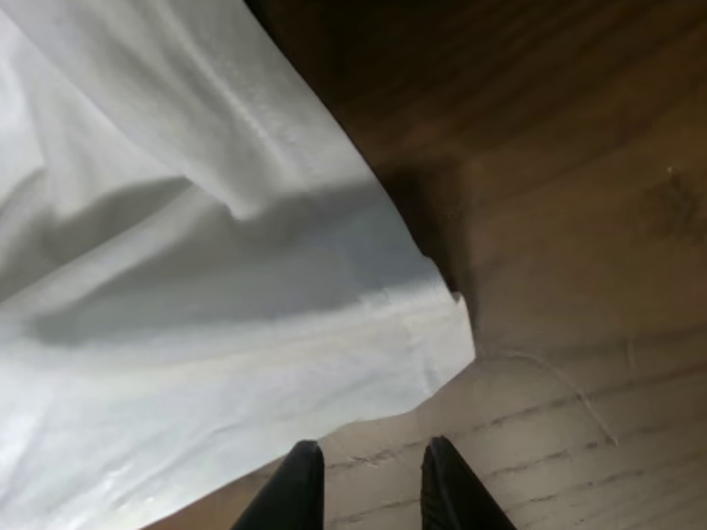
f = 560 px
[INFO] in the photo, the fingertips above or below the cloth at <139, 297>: below
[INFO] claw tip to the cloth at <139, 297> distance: 90 mm
